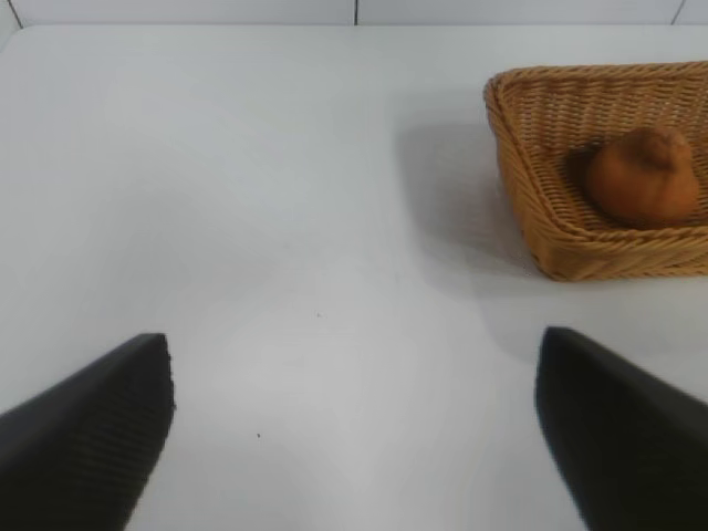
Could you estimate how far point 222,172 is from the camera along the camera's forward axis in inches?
20.42

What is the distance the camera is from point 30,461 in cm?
7.3

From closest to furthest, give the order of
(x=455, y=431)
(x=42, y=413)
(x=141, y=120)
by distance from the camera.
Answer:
(x=42, y=413) < (x=455, y=431) < (x=141, y=120)

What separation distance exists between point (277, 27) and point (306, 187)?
267 millimetres

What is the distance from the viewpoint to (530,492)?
0.351 m

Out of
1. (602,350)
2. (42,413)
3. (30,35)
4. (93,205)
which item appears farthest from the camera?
(30,35)

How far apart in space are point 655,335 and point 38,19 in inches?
27.83

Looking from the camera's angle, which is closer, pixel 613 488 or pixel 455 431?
pixel 613 488

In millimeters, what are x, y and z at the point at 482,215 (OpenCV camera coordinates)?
(106, -30, 496)

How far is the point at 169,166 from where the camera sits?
0.520 m

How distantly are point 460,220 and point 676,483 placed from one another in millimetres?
422

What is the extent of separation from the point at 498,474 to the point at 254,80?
0.450m

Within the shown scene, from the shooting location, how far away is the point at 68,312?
1.378 ft

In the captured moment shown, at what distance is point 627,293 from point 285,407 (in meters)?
0.276

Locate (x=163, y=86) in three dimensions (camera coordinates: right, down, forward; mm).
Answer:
(-204, -169, 593)

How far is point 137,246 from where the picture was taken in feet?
1.514

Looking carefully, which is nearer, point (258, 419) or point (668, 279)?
point (258, 419)

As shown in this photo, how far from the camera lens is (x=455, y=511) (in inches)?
13.47

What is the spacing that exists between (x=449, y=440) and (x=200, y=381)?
0.171m

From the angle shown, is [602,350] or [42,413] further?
[602,350]

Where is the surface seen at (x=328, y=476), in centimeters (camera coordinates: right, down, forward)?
(-2.0, 13.9, 35.3)

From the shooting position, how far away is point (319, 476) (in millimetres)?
352

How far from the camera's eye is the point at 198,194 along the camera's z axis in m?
0.500
